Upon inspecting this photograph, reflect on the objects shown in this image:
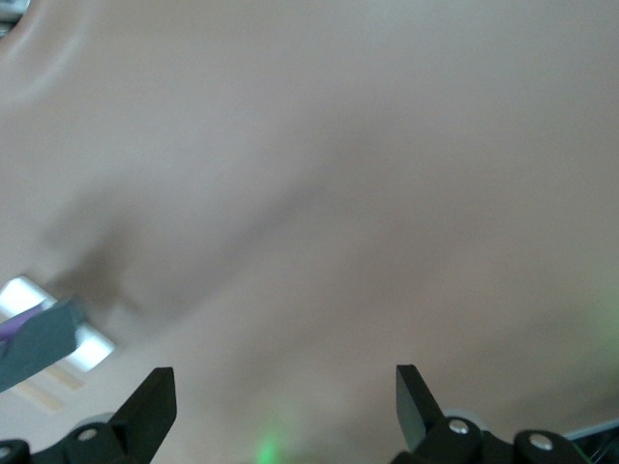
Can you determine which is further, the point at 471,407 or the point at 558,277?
the point at 471,407

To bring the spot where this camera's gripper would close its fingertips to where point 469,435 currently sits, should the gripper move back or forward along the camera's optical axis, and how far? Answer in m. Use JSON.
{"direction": "back", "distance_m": 0.065}

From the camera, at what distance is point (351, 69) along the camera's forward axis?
0.487 meters

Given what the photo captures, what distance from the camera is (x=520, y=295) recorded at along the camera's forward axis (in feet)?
2.014

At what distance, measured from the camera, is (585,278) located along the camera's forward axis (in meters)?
0.582

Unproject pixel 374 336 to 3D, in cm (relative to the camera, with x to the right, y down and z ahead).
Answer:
(11.8, 19.4, 70.2)

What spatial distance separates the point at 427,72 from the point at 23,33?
0.559 metres

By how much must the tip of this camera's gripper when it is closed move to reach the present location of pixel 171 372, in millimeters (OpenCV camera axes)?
(-53, 4, 6)

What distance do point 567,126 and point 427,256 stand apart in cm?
26.0

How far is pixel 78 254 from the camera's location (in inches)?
27.77

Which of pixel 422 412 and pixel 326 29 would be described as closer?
pixel 422 412

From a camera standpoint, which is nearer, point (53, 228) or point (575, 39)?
point (575, 39)

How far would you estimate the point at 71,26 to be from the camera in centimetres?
51.1

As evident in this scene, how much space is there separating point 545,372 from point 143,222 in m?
0.776

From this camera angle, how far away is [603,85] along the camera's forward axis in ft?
1.491

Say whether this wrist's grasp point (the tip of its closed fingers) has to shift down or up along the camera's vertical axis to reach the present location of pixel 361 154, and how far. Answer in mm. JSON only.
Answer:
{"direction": "up", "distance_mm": 174}

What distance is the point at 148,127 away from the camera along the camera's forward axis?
1.854ft

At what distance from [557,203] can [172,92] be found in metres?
0.576

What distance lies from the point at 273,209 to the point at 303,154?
0.346 feet

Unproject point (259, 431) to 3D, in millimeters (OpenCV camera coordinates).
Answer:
(-125, 475, 892)

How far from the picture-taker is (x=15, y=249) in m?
0.722

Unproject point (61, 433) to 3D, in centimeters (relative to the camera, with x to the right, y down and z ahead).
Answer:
(-69.4, 55.5, 102.7)

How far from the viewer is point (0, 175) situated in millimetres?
639

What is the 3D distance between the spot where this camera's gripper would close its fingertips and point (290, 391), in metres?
0.697

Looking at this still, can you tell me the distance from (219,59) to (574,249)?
1.929 ft

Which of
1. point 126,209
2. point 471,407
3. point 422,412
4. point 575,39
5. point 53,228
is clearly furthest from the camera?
point 471,407

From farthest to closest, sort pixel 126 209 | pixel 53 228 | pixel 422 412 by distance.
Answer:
pixel 53 228 → pixel 126 209 → pixel 422 412
